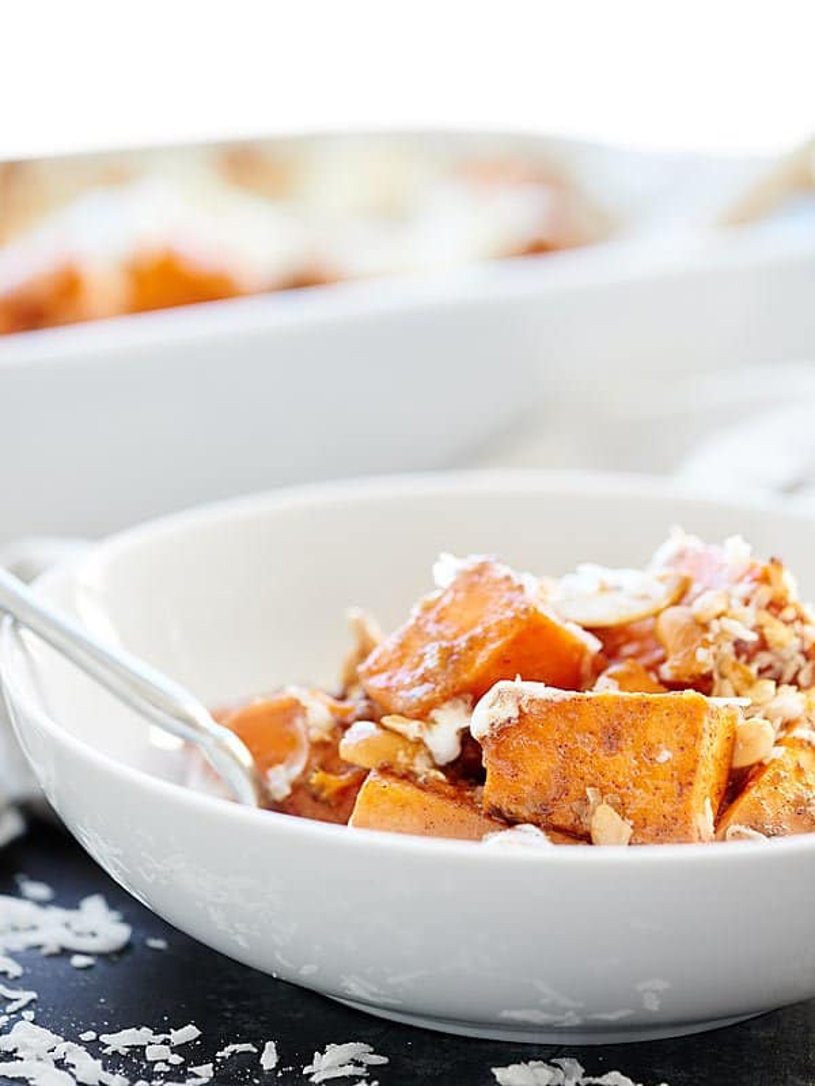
[request] What is the length of the roasted sweet potato cube seen at [606, 759] at its widest or tallest, whichever is longer? Report lengths in millimeters. Answer in a sentence.
[reply] End to end, the roasted sweet potato cube seen at [606, 759] spans about 35 mm.
[request] Longest visible extent of the toasted almond slice seen at [614, 595]? Report lengths in millimeters. Answer in a sentence.
[reply] End to end, the toasted almond slice seen at [614, 595] spans about 23 mm.
